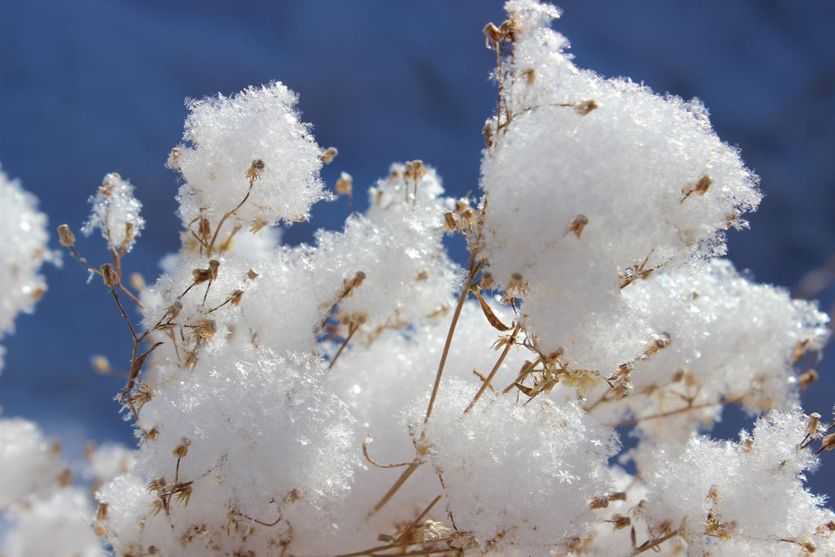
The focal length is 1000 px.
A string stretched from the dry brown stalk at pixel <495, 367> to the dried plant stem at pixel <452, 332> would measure 1.6 centimeters.
